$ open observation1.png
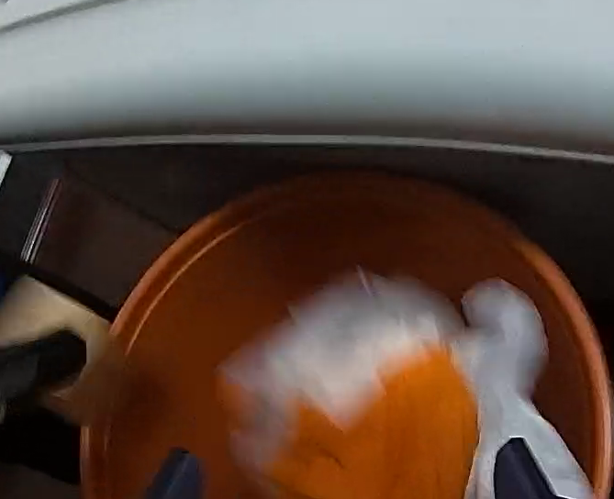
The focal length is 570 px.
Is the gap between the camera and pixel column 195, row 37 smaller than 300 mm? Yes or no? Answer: Yes.
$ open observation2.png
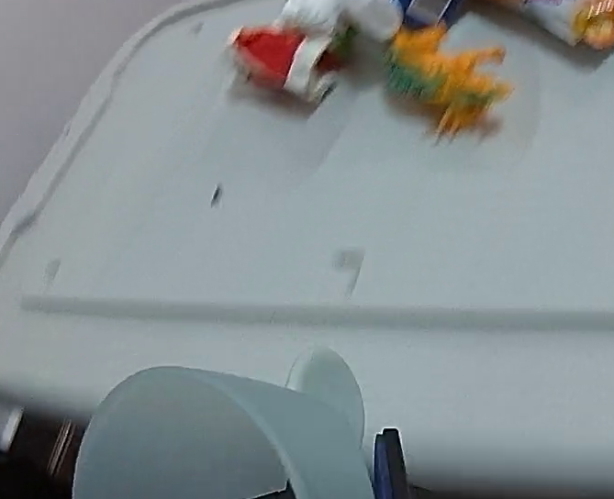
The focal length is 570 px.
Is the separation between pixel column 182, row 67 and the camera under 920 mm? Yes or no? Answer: Yes.
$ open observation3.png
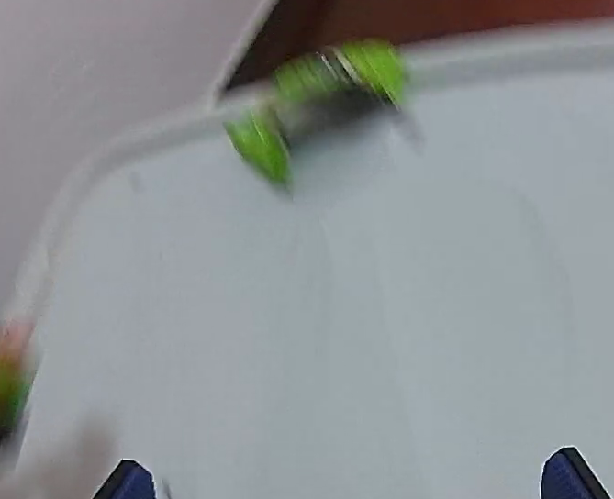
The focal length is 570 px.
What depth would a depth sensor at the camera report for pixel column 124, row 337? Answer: 333 mm.
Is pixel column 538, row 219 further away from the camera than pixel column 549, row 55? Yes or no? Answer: No.
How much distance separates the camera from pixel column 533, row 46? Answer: 316 mm.
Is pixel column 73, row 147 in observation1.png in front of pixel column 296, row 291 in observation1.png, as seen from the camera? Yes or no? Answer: Yes.
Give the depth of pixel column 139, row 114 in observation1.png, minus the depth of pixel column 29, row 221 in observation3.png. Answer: -537 mm.
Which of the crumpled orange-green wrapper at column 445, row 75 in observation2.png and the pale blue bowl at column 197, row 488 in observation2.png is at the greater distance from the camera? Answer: The crumpled orange-green wrapper.
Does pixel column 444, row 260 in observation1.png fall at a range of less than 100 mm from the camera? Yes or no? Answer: No.
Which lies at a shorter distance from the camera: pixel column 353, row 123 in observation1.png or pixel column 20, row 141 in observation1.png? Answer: Pixel column 353, row 123 in observation1.png.
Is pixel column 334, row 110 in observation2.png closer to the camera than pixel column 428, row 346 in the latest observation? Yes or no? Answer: No.
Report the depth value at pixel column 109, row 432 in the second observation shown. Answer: 118 mm.
